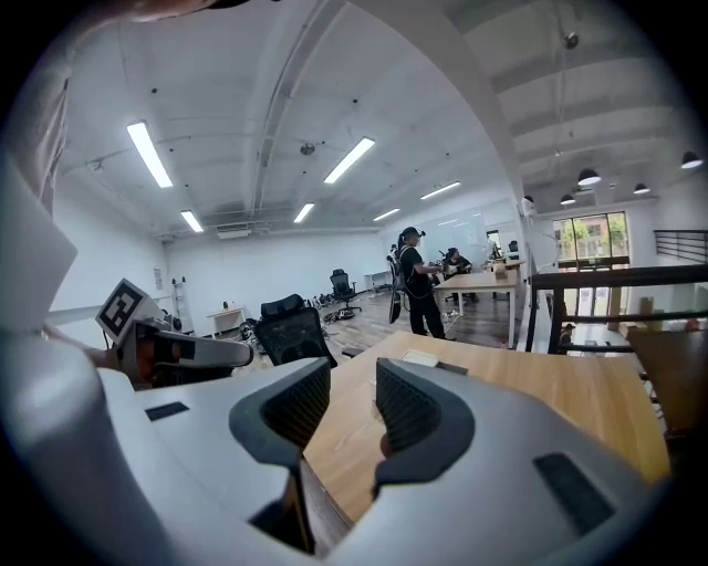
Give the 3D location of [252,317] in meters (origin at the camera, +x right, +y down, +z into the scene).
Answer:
(-3.007, 1.162, 4.380)

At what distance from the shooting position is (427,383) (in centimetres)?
6.9

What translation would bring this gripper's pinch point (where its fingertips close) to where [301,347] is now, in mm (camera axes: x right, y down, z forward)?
(-401, 473, 1070)

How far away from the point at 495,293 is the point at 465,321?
140.8 centimetres

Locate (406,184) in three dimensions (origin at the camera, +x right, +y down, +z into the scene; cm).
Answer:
(164.7, -303.8, 483.4)

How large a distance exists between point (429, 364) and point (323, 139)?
11.499ft

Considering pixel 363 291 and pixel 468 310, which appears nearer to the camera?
pixel 468 310

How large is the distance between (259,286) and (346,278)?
262.7 centimetres

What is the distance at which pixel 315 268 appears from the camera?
213.50 inches

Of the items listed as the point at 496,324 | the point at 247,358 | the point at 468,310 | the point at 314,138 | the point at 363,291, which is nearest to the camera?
the point at 247,358

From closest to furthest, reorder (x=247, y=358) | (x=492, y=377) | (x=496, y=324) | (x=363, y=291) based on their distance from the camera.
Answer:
(x=247, y=358), (x=492, y=377), (x=496, y=324), (x=363, y=291)

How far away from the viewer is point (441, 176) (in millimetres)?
4249

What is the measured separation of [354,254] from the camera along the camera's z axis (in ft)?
20.001

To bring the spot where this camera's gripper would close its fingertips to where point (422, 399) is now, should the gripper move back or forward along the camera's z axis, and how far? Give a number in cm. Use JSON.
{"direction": "back", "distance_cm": 4.2}

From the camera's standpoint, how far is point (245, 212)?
404.5cm

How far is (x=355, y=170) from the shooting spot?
12.268ft

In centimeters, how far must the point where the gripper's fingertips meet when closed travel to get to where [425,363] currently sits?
58.1

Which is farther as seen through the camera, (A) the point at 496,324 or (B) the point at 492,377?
(A) the point at 496,324

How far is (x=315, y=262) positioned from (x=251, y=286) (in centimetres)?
214.2

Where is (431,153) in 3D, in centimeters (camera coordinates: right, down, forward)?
(188.0, -307.8, 331.7)

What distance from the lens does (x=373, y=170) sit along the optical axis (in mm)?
3873

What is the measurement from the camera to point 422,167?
157.69 inches

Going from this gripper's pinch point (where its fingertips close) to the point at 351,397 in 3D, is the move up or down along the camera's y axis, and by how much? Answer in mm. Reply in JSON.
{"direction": "down", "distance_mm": 385}

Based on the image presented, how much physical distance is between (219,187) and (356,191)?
12.281 feet

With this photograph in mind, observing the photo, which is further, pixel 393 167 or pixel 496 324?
pixel 393 167

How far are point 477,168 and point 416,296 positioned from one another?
467.8 cm

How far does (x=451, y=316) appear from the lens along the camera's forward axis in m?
2.709
